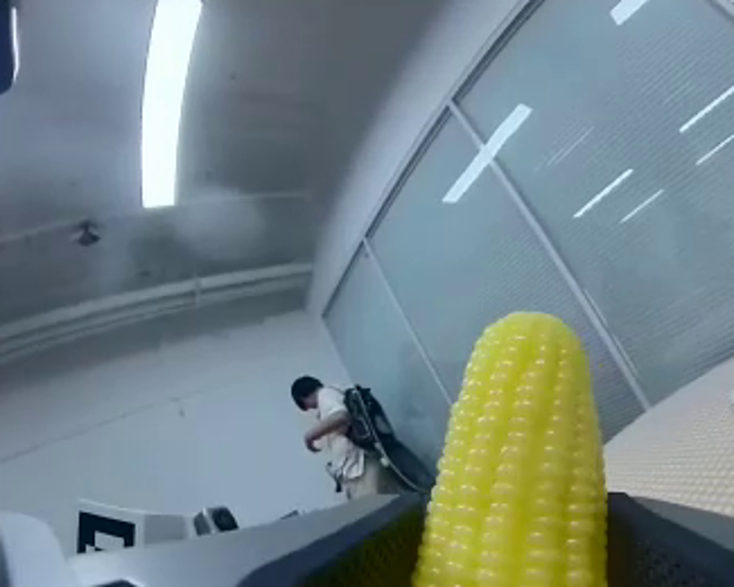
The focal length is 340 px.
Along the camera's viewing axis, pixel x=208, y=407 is 9.0 ft out.
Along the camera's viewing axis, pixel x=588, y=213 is 3.5 ft out.
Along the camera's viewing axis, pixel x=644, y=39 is 2.6 ft out.
